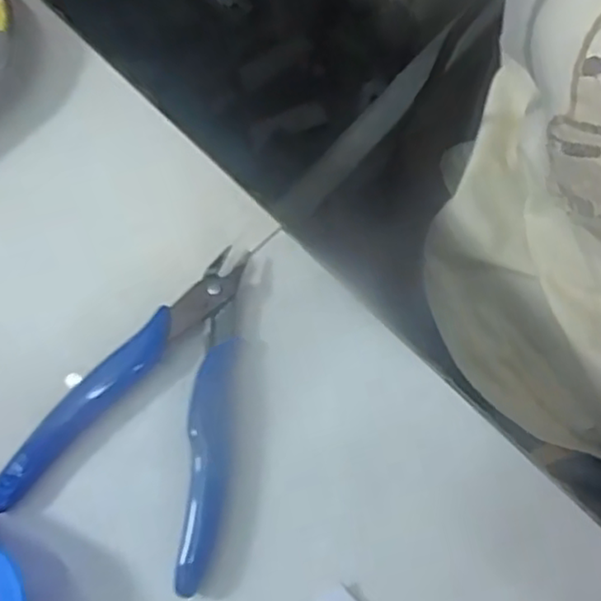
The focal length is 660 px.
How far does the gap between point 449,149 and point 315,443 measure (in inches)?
11.24

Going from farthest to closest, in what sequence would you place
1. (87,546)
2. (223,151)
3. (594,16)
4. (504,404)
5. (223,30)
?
(223,30) > (223,151) > (504,404) > (87,546) > (594,16)

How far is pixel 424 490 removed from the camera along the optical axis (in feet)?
0.749

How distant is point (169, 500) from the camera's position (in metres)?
0.235

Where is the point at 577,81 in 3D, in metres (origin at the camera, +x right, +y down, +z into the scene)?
(0.094, -0.073, 0.223)

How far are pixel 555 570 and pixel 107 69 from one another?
0.876 feet

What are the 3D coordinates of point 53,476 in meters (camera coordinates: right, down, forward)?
(-0.088, 0.064, 0.240)

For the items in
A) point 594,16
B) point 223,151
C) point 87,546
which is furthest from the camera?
point 223,151

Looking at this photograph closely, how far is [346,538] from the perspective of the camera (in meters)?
0.224

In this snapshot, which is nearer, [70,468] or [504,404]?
[70,468]

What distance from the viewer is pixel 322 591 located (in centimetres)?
21.6

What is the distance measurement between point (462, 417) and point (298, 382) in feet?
0.205

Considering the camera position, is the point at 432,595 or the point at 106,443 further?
the point at 106,443

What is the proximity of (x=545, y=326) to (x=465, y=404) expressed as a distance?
16.7 cm

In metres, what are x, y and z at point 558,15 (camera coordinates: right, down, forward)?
(0.087, -0.095, 0.225)

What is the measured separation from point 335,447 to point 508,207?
0.196 metres

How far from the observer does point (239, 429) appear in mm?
241

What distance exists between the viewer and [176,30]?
0.670m

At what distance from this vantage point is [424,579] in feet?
0.706

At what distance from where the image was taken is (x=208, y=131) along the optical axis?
0.622m

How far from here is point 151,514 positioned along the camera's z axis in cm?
23.4

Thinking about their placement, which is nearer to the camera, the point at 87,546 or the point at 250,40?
the point at 87,546

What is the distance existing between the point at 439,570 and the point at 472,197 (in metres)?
0.219
